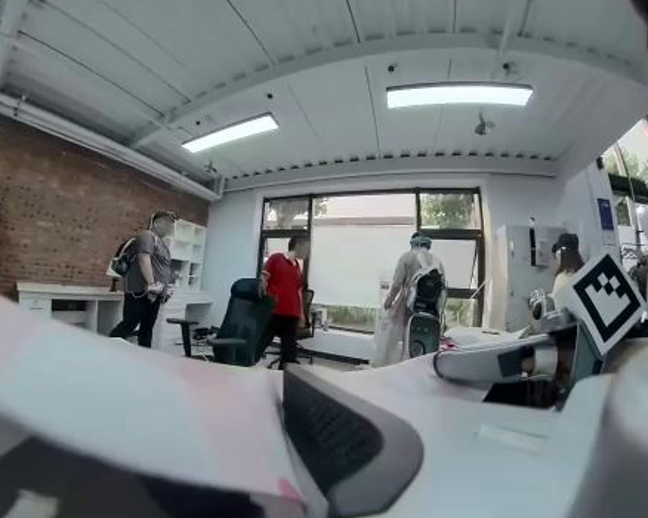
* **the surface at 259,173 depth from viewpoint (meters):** 3.571
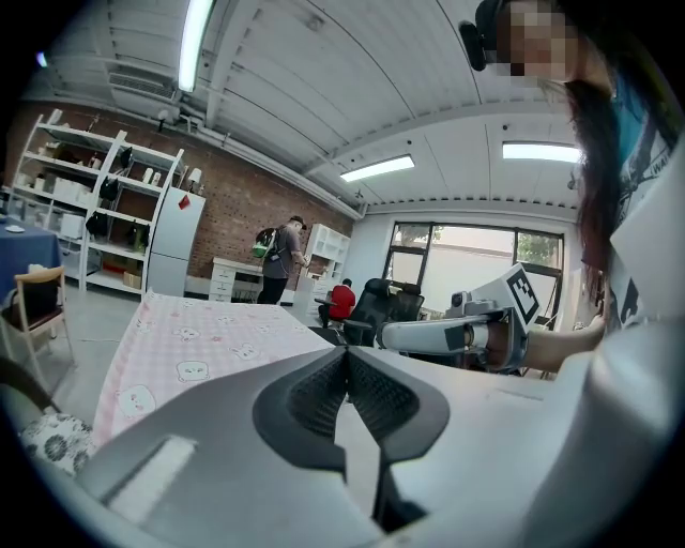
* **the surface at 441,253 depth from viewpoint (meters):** 3.020
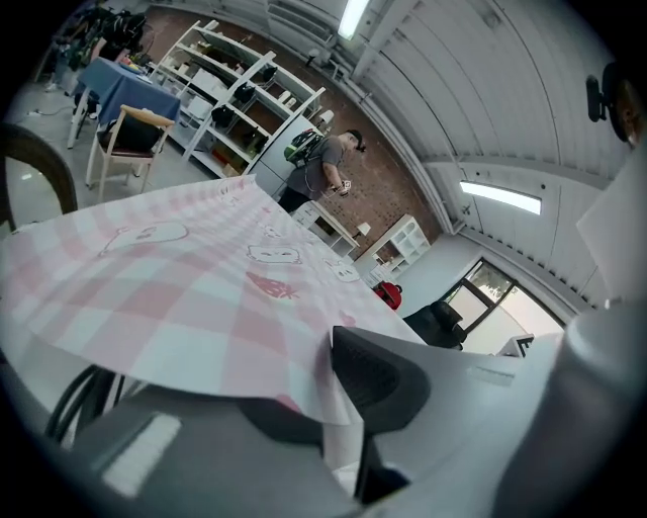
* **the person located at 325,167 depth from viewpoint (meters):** 1.316
